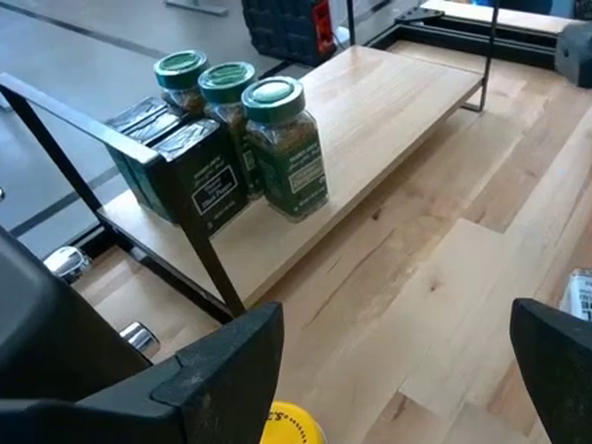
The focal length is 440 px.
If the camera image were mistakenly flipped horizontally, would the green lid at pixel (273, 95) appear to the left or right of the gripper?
right
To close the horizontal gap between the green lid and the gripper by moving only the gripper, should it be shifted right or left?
left
